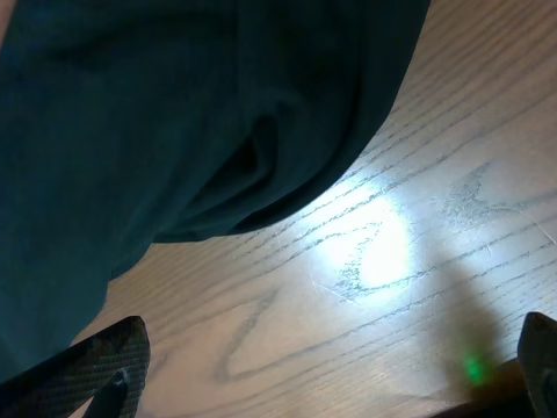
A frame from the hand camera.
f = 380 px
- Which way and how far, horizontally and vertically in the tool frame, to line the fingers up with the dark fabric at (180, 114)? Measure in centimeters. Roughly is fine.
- Left: 8 cm / up: 3 cm
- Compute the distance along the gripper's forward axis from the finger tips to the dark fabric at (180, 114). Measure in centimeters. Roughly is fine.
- 13 cm
